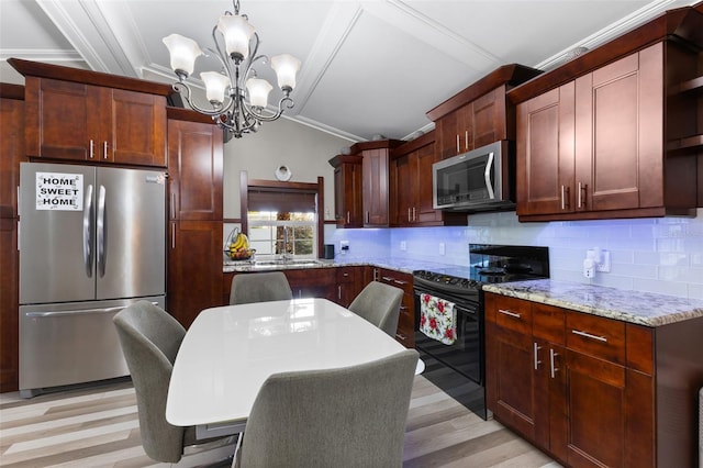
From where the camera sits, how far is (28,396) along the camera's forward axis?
2500 mm

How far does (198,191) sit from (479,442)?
3081 mm

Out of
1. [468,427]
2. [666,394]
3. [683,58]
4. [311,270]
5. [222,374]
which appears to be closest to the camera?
[222,374]

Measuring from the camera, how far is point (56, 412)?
230 centimetres

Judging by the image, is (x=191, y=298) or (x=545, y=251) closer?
(x=545, y=251)

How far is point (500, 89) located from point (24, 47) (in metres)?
4.26

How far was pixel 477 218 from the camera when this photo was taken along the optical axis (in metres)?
3.18

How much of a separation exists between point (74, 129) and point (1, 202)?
83 cm

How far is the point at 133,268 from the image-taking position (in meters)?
2.69

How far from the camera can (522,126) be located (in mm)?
2244

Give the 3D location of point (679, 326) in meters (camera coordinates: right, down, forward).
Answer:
(1.42, 0.40, 1.38)

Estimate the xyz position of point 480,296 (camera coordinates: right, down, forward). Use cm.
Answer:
(89, 43, 218)

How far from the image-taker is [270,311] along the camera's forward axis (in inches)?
77.0

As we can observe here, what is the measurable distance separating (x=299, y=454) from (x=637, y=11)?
2.74 m

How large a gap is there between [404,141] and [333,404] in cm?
375

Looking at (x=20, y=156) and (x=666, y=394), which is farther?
(x=20, y=156)

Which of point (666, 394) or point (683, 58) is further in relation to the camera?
point (683, 58)

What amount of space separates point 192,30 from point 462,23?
2.30 metres

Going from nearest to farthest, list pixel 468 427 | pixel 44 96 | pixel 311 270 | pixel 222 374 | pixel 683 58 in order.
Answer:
pixel 222 374, pixel 683 58, pixel 468 427, pixel 44 96, pixel 311 270

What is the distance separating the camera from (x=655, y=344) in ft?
4.26

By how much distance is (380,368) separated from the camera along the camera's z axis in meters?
0.78

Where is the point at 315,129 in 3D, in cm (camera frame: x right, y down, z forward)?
(-50, -147, 443)

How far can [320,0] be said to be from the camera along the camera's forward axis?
2.34m
